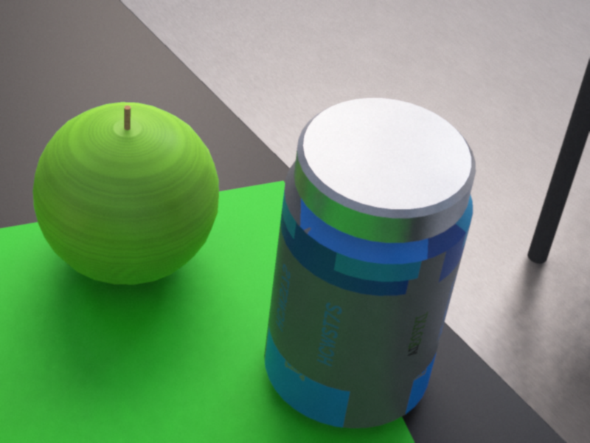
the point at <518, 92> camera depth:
79 inches
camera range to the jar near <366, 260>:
16 inches
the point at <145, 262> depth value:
19 inches
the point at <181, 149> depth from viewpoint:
19 inches
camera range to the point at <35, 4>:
26 inches
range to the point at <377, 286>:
16 inches
